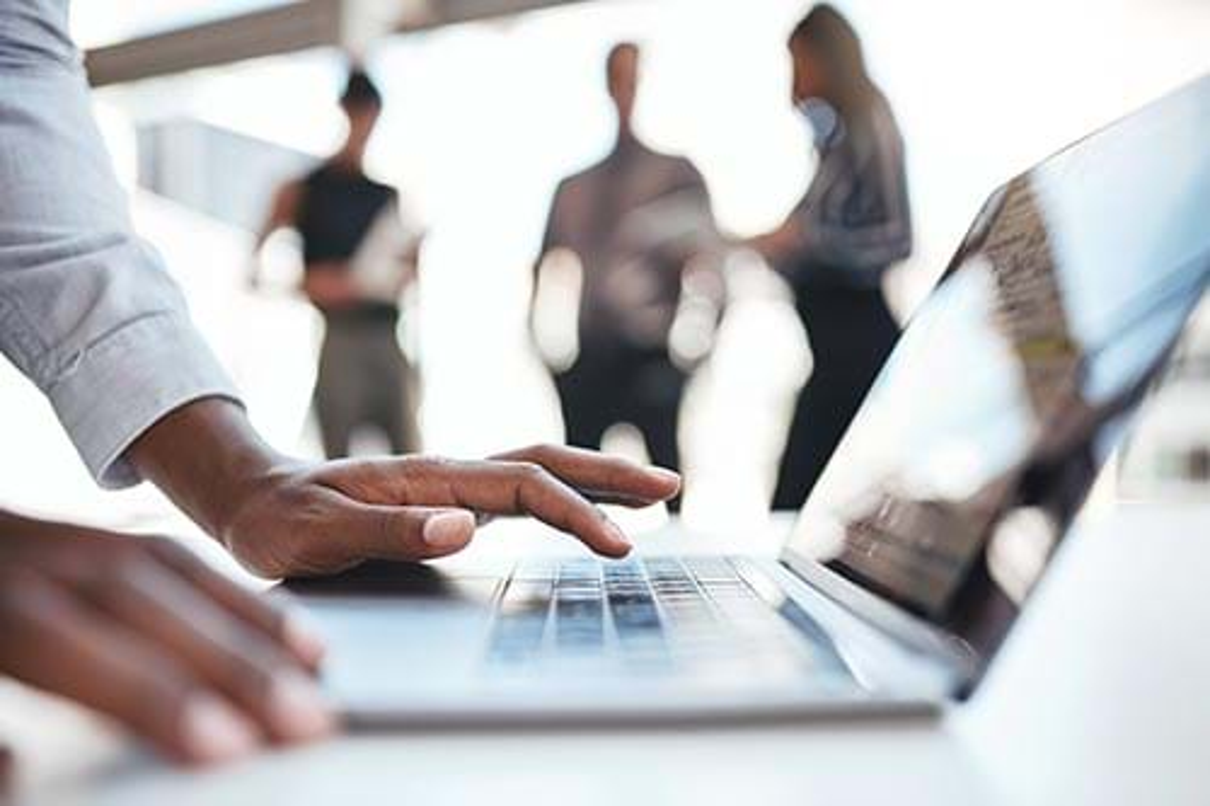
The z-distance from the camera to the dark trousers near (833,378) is 4.2 m.
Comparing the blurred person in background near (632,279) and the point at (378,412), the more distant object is the point at (378,412).
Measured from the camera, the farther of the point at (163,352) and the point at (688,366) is the point at (688,366).
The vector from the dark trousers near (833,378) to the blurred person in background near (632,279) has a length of 0.9 m.
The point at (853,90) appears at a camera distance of 4.3 m.
